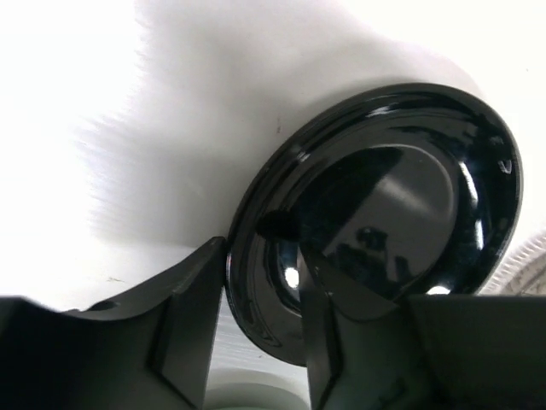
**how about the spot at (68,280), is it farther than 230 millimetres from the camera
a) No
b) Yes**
a) No

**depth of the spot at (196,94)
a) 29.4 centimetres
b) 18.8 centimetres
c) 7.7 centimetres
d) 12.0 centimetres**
d) 12.0 centimetres

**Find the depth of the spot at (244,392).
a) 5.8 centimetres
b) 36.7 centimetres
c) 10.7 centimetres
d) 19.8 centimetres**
d) 19.8 centimetres

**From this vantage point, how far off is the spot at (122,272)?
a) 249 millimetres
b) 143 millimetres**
b) 143 millimetres

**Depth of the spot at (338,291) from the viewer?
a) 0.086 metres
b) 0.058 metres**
a) 0.086 metres

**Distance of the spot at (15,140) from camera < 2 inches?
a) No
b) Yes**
a) No

